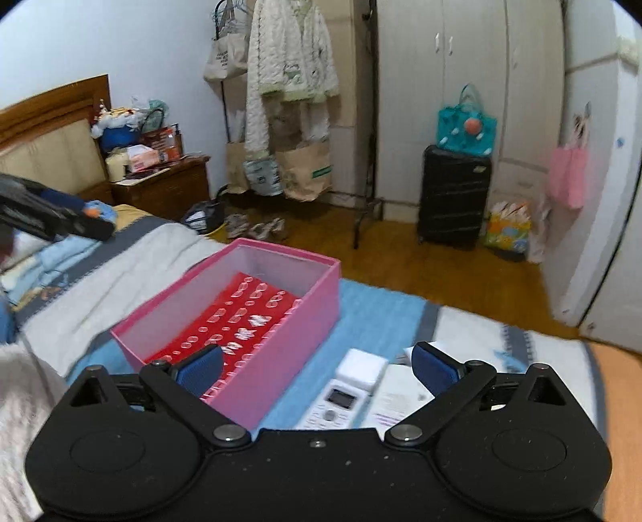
**The spot at (512, 183) — depth? Measure in m.**
1.3 m.

**Checking: how far is the spot at (468, 232) from my camera right now? Measure in m.**
1.4 m.

**The spot at (496, 309) — depth? Measure in m.**
1.1 m.

**How far does the camera sit from the spot at (487, 257)? Measure in m.**
1.4 m.

**Checking: how far is the spot at (496, 309) from the spot at (338, 155)? Measure in m.**
1.2 m.

